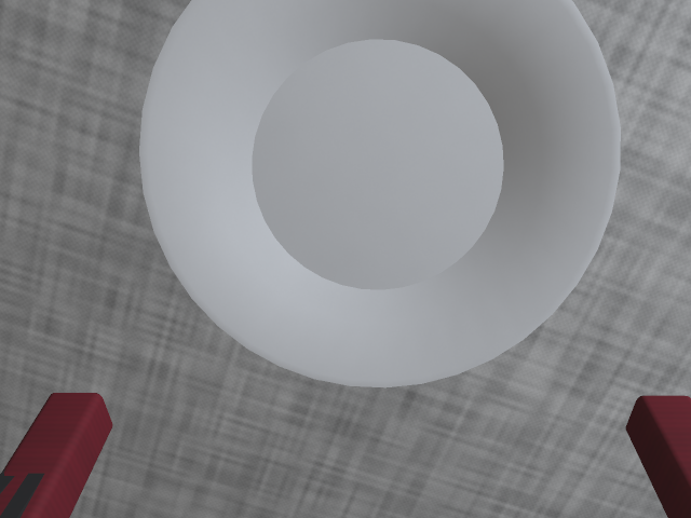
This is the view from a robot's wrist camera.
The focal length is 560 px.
In image terms, is the spot at (89, 22) left of the end effector? Reply YES or NO.
YES
How far would my fingertips travel in a straight line to get to the plate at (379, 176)?
5.0 inches
Can you tell me the distance from the gripper's fingers to the spot at (103, 92)?
6.6 inches
